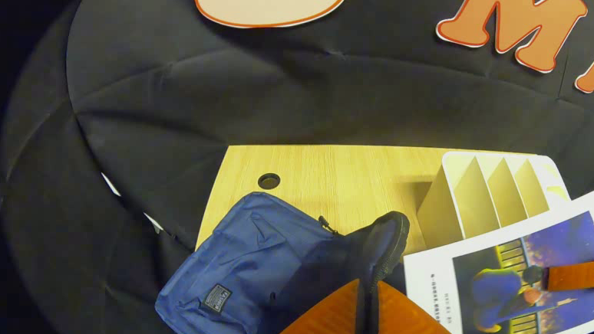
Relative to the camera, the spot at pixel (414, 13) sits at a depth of 0.32 m.
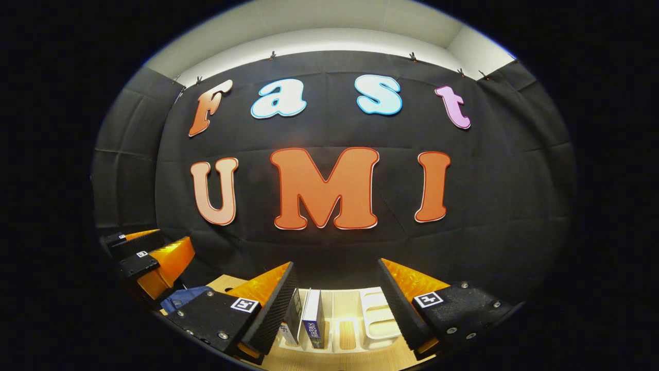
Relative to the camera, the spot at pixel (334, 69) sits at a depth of 0.52 m.
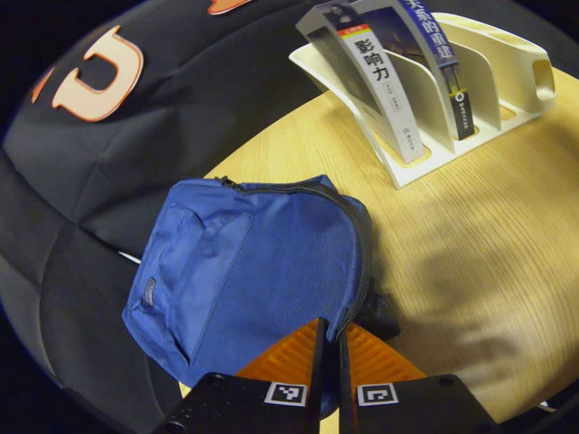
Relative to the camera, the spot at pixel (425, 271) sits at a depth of 0.18 m.
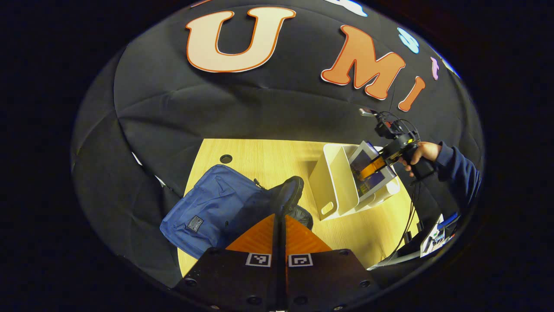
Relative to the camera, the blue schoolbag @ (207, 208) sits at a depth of 0.31 m.
